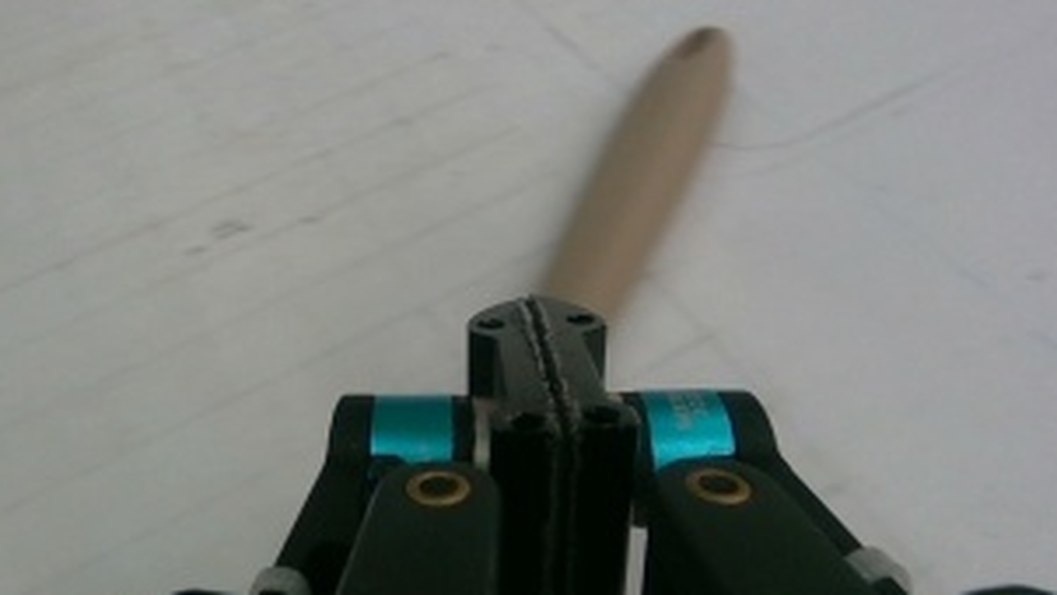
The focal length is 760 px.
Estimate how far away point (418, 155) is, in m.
0.198
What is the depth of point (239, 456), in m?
0.153
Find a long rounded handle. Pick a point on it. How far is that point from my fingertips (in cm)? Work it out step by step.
Where the fingertips would meet: at (511, 382), depth ≈ 11.2 cm
Long rounded handle: at (659, 138), depth ≈ 18.9 cm
Ahead = object depth - fingertip depth = 18.9 - 11.2 = 7.7 cm
Right of the fingertips ≈ 4.3 cm
Down from the fingertips ≈ -5.6 cm
Straight-line distance = √(ahead² + right² + down²) = √(7.7² + 4.3² + (-5.6)²) = 10.4 cm
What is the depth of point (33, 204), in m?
0.197
